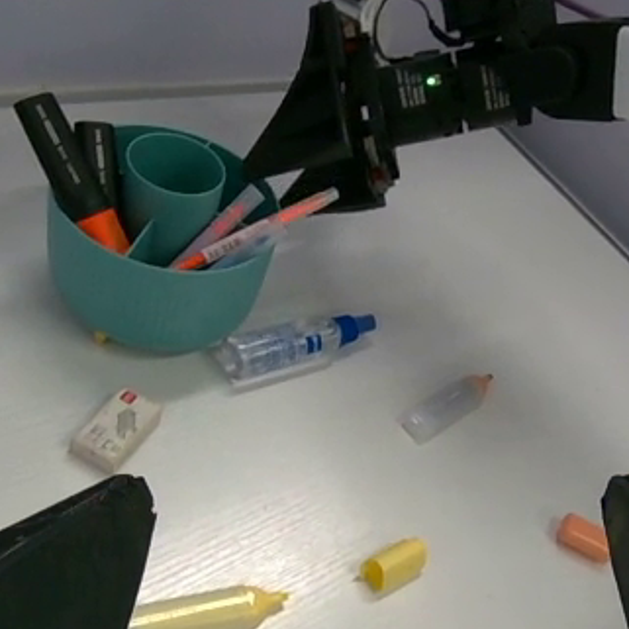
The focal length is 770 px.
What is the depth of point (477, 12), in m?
0.487
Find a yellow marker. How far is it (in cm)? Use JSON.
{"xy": [224, 614], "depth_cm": 42.8}
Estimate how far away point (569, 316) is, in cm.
74.0
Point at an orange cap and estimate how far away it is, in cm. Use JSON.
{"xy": [580, 535], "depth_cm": 55.7}
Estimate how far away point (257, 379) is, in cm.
55.4
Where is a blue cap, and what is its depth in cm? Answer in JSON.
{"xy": [353, 326], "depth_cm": 59.1}
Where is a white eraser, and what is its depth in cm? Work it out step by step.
Position in the image: (128, 418)
Opposite edges: (88, 461), (147, 398)
Apparent size = √((147 - 88)² + (461 - 398)²) = 86 px
True size ≈ 5.4 cm
Distance = focal length × true size / apparent size = 770 × 5.4 / 86 = 48.3 cm
